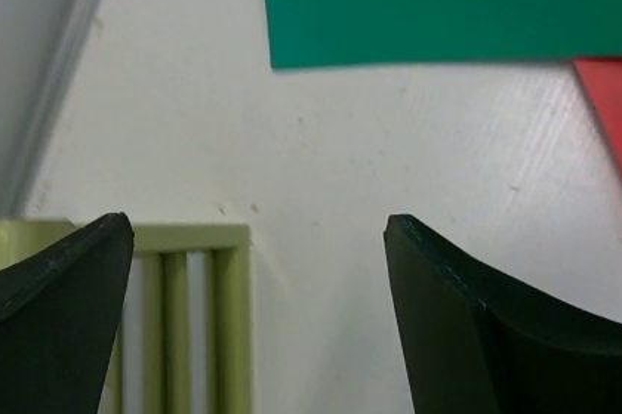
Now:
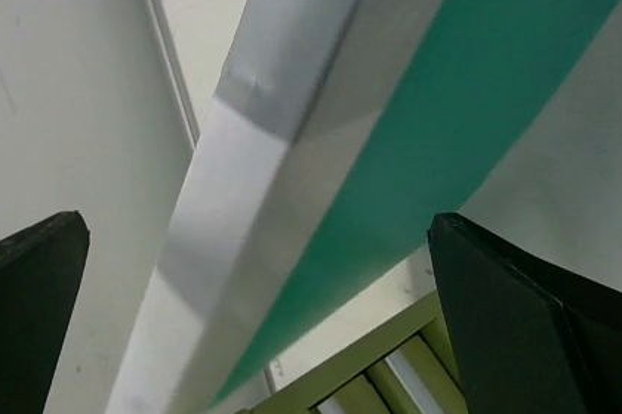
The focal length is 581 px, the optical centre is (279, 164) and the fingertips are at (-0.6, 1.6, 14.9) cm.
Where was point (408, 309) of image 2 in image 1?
[216, 226]
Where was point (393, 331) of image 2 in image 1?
[202, 236]
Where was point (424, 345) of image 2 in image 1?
[212, 264]
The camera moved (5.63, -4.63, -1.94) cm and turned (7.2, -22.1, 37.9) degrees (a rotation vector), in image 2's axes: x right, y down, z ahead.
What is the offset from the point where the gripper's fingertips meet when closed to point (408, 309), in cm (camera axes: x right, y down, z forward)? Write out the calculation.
Same point in image 1: (216, 226)
Lens distortion: small
Without the rotation = (216, 226) rotated by (-7.2, 22.1, -37.9) degrees = (511, 253)
Parallax in x = 511 - 408 = 103 px
Pixels from centre = 511 - 279 = 232 px
Depth = (focal length × move right - pixels from centre × move ahead) / parallax = (581 × 5.63 - 232 × (-1.94)) / 103 = (3271.03 - (-450.08)) / 103 = 3721.11 / 103 = 36.1 cm
Right of the camera = (x - centre x) × depth / focal length = (408 - 279) × 36.1 / 581 = 8.0 cm
Down from the camera = (y - centre y) × depth / focal length = (309 - 164) × 36.1 / 581 = 9.0 cm
Offset = (right, down, depth) - fingertips = (8.0, 9.0, 36.1) - (-0.6, 1.6, 14.9) = (8.6, 7.4, 21.2) cm
Between the fingers? no
